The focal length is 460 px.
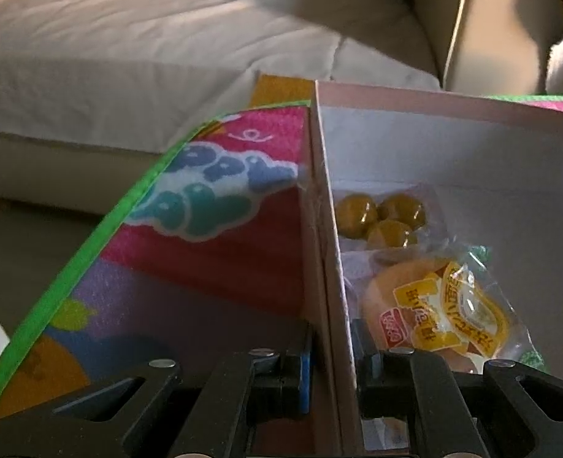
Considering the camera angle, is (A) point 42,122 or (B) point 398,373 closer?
(B) point 398,373

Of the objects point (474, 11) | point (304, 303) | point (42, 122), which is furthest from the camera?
point (42, 122)

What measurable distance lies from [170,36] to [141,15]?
0.400ft

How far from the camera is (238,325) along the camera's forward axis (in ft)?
0.64

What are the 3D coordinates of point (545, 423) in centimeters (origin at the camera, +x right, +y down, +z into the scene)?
(4.3, 3.2, 6.2)

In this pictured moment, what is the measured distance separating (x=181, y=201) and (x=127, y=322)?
0.09 meters

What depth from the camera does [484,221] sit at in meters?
0.25

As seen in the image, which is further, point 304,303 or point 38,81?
point 38,81

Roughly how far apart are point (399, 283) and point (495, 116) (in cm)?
13.4

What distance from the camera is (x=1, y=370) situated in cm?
15.5

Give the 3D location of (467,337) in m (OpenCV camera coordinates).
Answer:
(0.066, 0.040, 0.154)

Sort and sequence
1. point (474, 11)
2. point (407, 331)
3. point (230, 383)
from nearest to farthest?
point (230, 383), point (407, 331), point (474, 11)

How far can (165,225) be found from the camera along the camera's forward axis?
236 millimetres

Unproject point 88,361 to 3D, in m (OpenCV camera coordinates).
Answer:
(-0.078, 0.053, 0.168)

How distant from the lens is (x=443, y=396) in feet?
0.25

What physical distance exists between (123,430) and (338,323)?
69mm

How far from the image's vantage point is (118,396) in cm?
8.1

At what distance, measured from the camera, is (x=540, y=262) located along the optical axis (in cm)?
22.7

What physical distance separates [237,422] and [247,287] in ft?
0.46

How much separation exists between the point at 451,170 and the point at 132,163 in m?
0.63

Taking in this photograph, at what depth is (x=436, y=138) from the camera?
0.25 m

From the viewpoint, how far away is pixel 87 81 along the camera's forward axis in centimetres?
67.8

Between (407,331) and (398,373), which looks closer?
(398,373)
